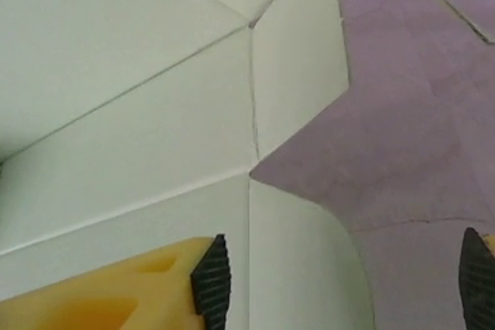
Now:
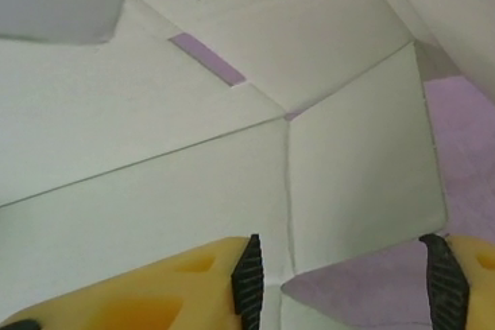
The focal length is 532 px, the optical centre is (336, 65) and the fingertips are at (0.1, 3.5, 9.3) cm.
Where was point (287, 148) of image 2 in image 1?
[251, 54]
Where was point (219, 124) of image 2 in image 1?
[194, 38]
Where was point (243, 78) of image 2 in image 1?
out of view
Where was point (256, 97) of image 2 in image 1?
[217, 7]
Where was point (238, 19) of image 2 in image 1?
out of view
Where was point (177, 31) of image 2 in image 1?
out of view
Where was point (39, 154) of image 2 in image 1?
[50, 81]
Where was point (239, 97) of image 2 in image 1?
[201, 8]
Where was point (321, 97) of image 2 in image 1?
out of view
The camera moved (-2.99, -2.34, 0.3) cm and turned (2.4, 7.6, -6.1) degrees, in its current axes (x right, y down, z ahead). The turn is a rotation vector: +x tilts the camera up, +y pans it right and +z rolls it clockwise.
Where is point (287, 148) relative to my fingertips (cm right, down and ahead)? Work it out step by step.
In image 1: (251, 54)
Lens distortion: small
Without the rotation = (251, 54) rotated by (-2.4, -7.6, 6.1) degrees = (177, 63)
Parallax in x = 177 − 287 = -110 px
Pixels from centre = 177 − 336 = -159 px
Depth = (focal length × move right − pixels from centre × move ahead) ÷ parallax = (532 × (-2.99) − (-159) × 0.3) ÷ (-110) = (-1590.68 − (-47.7)) ÷ (-110) = -1542.98 ÷ (-110) = 14.0 cm
Right of the camera = (x − centre x) × depth ÷ focal length = (287 − 336) × 14.0 ÷ 532 = -1.3 cm
Down from the camera = (y − centre y) × depth ÷ focal length = (148 − 65) × 14.0 ÷ 532 = 2.2 cm
From the fingertips = (right, down, depth) − fingertips = (-1.3, 2.2, 14.0) − (0.1, 3.5, 9.3) = (-1.4, -1.3, 4.7) cm
Between the fingers? no
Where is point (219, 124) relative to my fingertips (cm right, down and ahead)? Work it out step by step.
In image 1: (194, 38)
Lens distortion: small
Without the rotation = (194, 38) rotated by (-2.4, -7.6, 6.1) degrees = (118, 40)
Parallax in x = 118 − 219 = -101 px
Pixels from centre = 118 − 336 = -218 px
Depth = (focal length × move right − pixels from centre × move ahead) ÷ parallax = (532 × (-2.99) − (-218) × 0.3) ÷ (-101) = (-1590.68 − (-65.4)) ÷ (-101) = -1525.28 ÷ (-101) = 15.1 cm
Right of the camera = (x − centre x) × depth ÷ focal length = (219 − 336) × 15.1 ÷ 532 = -3.3 cm
Down from the camera = (y − centre y) × depth ÷ focal length = (124 − 65) × 15.1 ÷ 532 = 1.7 cm
From the fingertips = (right, down, depth) − fingertips = (-3.3, 1.7, 15.1) − (0.1, 3.5, 9.3) = (-3.4, -1.8, 5.8) cm
Between the fingers? no
